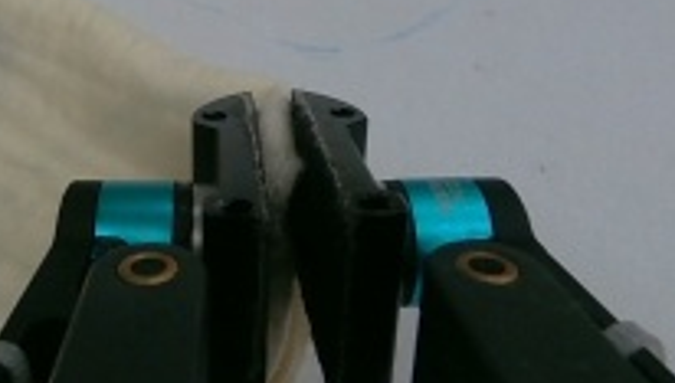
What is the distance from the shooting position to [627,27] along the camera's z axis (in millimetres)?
169

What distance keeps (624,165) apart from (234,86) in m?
0.081

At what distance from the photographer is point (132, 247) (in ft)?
0.233

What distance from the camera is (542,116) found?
154 millimetres

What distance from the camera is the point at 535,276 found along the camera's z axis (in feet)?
0.239

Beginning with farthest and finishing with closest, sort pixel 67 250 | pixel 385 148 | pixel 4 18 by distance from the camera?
pixel 385 148 > pixel 4 18 > pixel 67 250

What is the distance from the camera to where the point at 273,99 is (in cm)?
11.1

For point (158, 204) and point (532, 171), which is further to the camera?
point (532, 171)

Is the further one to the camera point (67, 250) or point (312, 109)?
point (312, 109)

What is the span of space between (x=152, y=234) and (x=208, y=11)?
0.087 metres

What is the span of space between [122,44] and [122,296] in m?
0.067

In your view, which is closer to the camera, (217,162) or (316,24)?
(217,162)

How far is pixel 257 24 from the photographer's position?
154 millimetres

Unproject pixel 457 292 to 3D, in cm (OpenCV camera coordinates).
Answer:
(1.1, 0.9, 7.0)

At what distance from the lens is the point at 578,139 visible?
0.501ft

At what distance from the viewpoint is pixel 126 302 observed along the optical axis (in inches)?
2.46

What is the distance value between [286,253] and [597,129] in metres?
0.084

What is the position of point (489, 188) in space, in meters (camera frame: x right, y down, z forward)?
(0.017, -0.001, 0.088)

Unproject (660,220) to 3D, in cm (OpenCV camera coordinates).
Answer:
(5.9, 0.5, 14.7)

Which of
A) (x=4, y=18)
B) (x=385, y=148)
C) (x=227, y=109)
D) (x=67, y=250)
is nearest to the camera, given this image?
(x=67, y=250)

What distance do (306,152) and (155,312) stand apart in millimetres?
40

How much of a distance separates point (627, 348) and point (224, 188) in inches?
1.64

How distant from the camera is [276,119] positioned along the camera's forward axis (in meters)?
0.107
